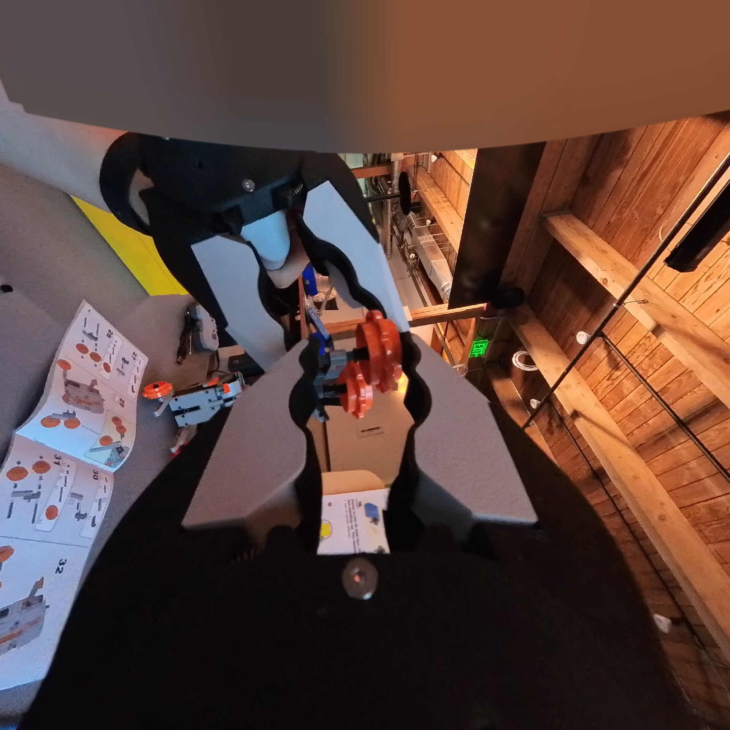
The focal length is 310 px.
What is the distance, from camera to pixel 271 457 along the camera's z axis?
76 mm

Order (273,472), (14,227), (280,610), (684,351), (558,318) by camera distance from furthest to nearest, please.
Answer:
(558,318) → (684,351) → (14,227) → (273,472) → (280,610)

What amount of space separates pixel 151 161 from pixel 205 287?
0.195 ft

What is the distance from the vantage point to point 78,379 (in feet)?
1.145

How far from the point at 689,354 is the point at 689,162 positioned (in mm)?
1255

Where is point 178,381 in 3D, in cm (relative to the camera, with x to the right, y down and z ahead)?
(-34.2, 3.0, 56.1)

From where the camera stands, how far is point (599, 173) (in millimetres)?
2665

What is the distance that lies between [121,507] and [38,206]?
36.7cm

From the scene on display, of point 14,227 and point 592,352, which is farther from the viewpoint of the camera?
point 592,352

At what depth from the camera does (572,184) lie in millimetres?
2881

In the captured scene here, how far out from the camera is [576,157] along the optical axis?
2697mm

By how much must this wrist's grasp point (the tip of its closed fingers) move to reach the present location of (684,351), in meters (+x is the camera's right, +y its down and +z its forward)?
(2.069, -0.077, 1.826)

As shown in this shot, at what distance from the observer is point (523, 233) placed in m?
3.210

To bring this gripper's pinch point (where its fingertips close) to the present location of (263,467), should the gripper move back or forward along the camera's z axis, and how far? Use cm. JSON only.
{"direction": "back", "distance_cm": 8.0}

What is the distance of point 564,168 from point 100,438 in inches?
145.43

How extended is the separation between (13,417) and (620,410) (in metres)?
3.820

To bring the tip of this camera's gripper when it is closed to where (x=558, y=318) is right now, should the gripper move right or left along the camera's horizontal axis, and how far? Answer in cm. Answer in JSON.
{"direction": "right", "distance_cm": 220.9}

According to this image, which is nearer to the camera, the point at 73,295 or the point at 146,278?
the point at 73,295

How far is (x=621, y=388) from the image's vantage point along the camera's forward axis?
2.838 meters

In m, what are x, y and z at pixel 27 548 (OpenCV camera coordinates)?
(-0.300, 0.163, 0.272)

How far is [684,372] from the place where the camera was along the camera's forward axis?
228.6cm

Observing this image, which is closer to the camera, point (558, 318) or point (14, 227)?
point (14, 227)

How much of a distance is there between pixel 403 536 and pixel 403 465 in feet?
1.459

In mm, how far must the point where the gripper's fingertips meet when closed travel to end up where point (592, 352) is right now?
3749

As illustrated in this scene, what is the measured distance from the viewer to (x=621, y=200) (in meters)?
2.518

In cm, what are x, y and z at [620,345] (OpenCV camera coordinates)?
(231.8, -17.8, 278.0)

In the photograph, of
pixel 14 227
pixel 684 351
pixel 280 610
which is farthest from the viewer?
pixel 684 351
